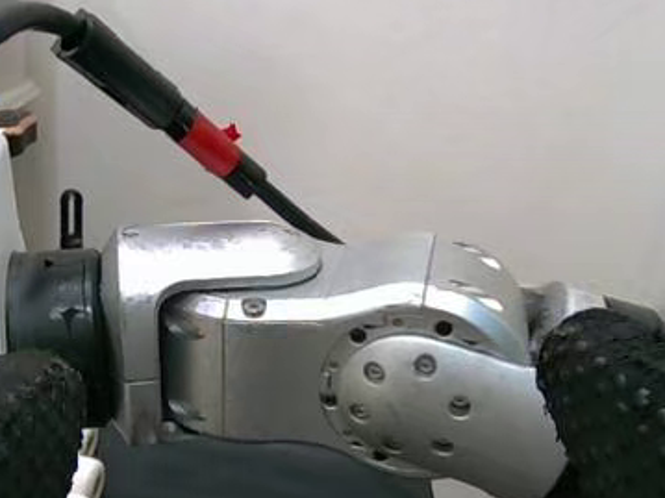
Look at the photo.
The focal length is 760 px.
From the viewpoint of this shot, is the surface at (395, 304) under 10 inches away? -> Yes.
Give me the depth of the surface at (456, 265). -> The surface at (456, 265) sits about 19.2 centimeters away.
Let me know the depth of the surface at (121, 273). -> Approximately 17.8 centimeters.
